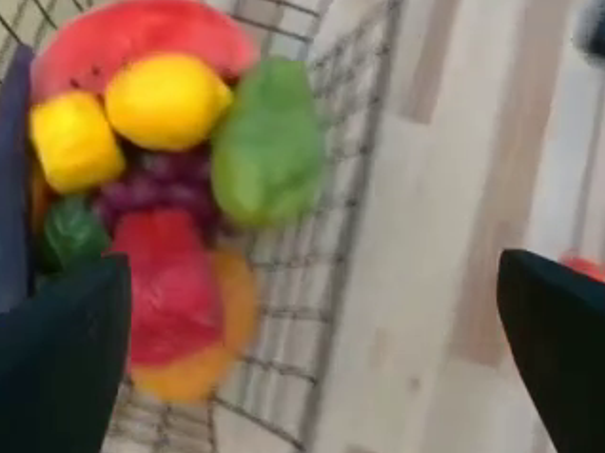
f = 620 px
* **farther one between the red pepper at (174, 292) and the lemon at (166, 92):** the lemon
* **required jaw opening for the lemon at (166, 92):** 5.9 centimetres
